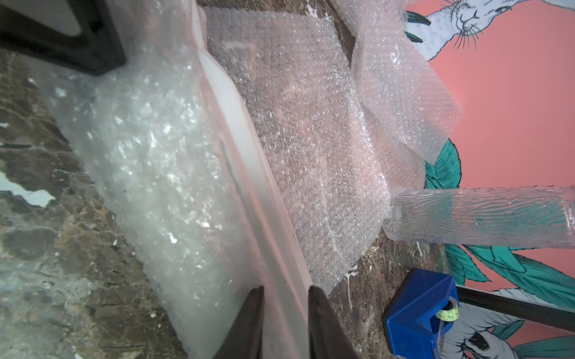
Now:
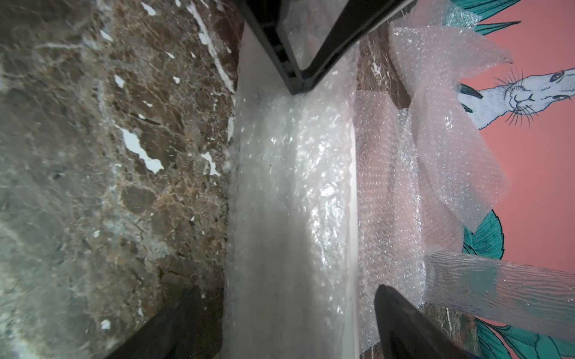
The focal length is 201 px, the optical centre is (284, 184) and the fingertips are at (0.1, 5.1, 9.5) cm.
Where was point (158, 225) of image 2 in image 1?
[70, 263]
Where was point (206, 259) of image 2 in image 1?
[145, 279]
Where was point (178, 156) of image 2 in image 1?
[71, 177]
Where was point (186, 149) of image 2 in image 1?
[80, 167]
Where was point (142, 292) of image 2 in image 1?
[73, 337]
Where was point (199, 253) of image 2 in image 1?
[135, 275]
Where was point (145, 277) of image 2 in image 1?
[72, 321]
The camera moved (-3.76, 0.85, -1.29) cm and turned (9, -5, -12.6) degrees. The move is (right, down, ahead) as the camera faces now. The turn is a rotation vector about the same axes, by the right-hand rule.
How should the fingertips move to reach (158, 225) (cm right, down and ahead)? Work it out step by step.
Same point in image 1: (70, 263)
Lens distortion: small
Without the rotation = (70, 263) rotated by (-9, 5, 12.6) degrees = (80, 246)
Disparity in x = 80 − 158 = -78 px
Pixels from centre = 80 − 284 = -204 px
Depth = (focal length × move right − pixels from centre × move ahead) ÷ disparity = (201 × (-3.76) − (-204) × (-1.29)) ÷ (-78) = (-755.76 − 263.16) ÷ (-78) = -1018.92 ÷ (-78) = 13.1 cm
Right of the camera ≈ -8.2 cm
Down from the camera ≈ 2.5 cm
Offset = (right, down, depth) − fingertips = (-8.2, 2.5, 13.1) − (0.1, 5.1, 9.5) = (-8.3, -2.6, 3.6) cm
Would the fingertips close on that exact spot? no
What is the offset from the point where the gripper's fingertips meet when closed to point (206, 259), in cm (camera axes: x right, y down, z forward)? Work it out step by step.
Same point in image 1: (145, 279)
Lens distortion: small
Without the rotation = (145, 279) rotated by (-9, 5, 12.6) degrees = (140, 281)
Disparity in x = 140 − 206 = -66 px
Pixels from centre = 140 − 284 = -144 px
Depth = (focal length × move right − pixels from centre × move ahead) ÷ disparity = (201 × (-3.76) − (-144) × (-1.29)) ÷ (-66) = (-755.76 − 185.76) ÷ (-66) = -941.52 ÷ (-66) = 14.3 cm
Right of the camera ≈ -5.6 cm
Down from the camera ≈ 5.0 cm
Offset = (right, down, depth) − fingertips = (-5.6, 5.0, 14.3) − (0.1, 5.1, 9.5) = (-5.7, -0.1, 4.8) cm
Would the fingertips close on that exact spot? no
